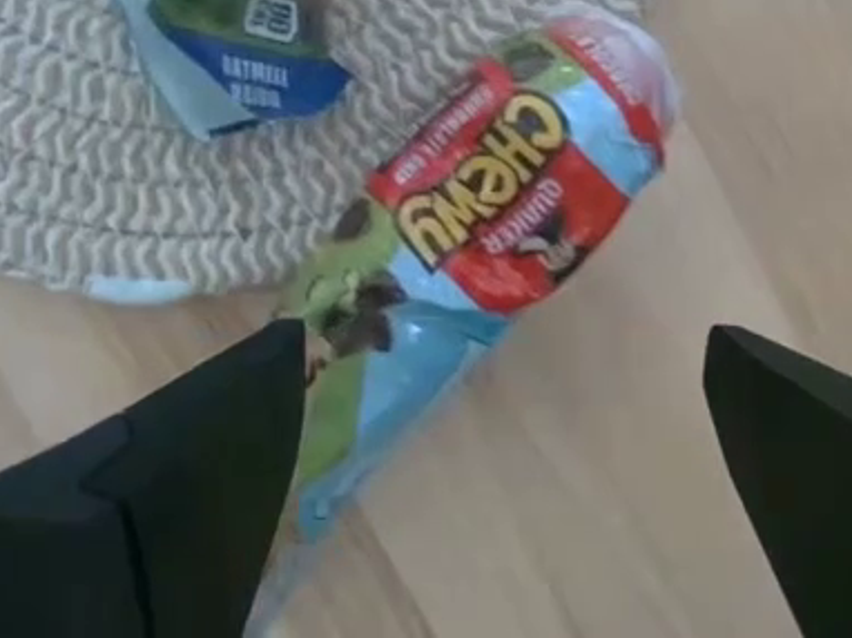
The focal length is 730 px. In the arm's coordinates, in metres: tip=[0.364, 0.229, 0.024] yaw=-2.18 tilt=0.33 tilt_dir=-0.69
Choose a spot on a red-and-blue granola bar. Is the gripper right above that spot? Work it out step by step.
Red-and-blue granola bar: pixel (487, 215)
Spot straight below the gripper: (495, 335)
Error right in the picture ≈ -0.004 m
Error up in the picture ≈ 0.022 m
Picture right, in the arm's axes = (cos(yaw), sin(yaw)) = (cos(-2.18), sin(-2.18)) = (-0.572, -0.820)
Picture up, in the arm's axes = (-sin(yaw), cos(yaw)) = (0.820, -0.572)
Move = error right * picture right + error up * picture up = -0.004 * (-0.572, -0.820) + 0.022 * (0.820, -0.572) = (0.020, -0.009) m
Goal = tip + move = (0.364, 0.229) + (0.020, -0.009) = (0.384, 0.220) m
Length of the move = sqrt(0.020^2 + (-0.009)^2) = 0.022 m
Lined up (within 0.02 m)? 0.022 >= 0.02, so no
